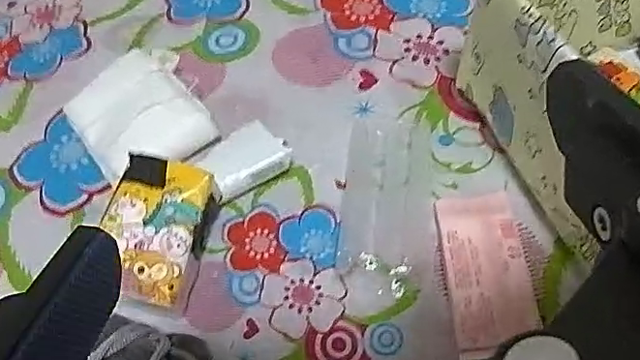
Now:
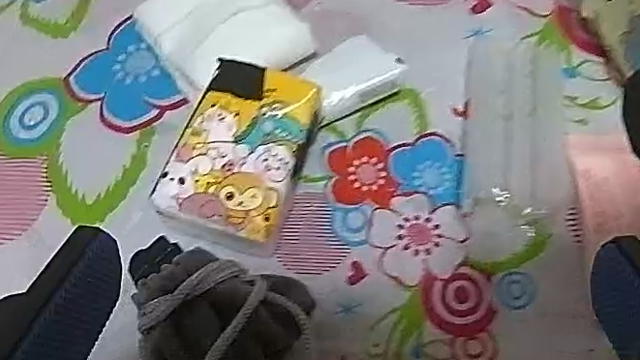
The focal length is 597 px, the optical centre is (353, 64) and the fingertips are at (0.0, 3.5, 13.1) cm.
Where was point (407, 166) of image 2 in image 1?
[295, 235]
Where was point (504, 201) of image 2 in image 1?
[372, 265]
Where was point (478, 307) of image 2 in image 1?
[354, 354]
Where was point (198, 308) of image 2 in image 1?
out of view
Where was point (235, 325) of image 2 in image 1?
out of view
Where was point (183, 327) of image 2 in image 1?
out of view
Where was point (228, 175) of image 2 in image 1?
[140, 252]
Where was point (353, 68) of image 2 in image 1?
[246, 152]
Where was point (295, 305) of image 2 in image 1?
[195, 358]
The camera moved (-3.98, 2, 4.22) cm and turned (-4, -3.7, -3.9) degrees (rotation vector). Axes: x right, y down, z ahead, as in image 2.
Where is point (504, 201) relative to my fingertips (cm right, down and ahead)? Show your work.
Match in image 1: (372, 265)
Lens distortion: small
Corrected for the turn = (372, 265) rotated by (4, 3.7, 3.9) degrees = (398, 222)
Parallax in x = 398 - 504 = -106 px
Pixels from centre = 398 - 353 = 45 px
Depth = (focal length * move right - pixels from centre * move ahead) / parallax = (597 * (-3.98) - 45 * 4.22) / (-106) = (-2376.06 - 189.9) / (-106) = -2565.96 / (-106) = 24.2 cm
Right of the camera ≈ 6.4 cm
Down from the camera ≈ 5.8 cm
From the fingertips = (right, down, depth) - fingertips = (6.4, 5.8, 24.2) - (0.0, 3.5, 13.1) = (6.4, 2.3, 11.1) cm
Would closing now pinch that exact spot? no
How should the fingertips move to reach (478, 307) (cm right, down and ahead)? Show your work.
Match in image 1: (354, 354)
Lens distortion: too large to triangulate
Depth by eye ≈ 20.9 cm
Right of the camera ≈ 4.7 cm
Down from the camera ≈ 9.2 cm
From the fingertips = (right, down, depth) - fingertips = (4.7, 9.2, 20.9) - (0.0, 3.5, 13.1) = (4.7, 5.7, 7.8) cm
Would closing now pinch that exact spot? no
